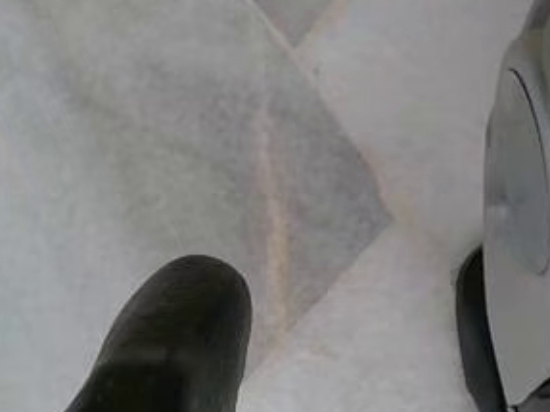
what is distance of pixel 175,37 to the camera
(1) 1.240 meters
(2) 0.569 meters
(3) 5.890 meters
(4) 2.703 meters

(2) 0.569 meters

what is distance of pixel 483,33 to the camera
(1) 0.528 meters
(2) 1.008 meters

(1) 0.528 meters

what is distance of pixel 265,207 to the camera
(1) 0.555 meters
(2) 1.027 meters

(1) 0.555 meters

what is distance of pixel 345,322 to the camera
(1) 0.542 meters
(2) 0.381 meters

(1) 0.542 meters

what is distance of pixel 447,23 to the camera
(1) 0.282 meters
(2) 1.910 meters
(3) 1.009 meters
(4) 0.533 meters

(4) 0.533 meters

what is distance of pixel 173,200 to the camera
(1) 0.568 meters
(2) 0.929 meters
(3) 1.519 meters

(1) 0.568 meters

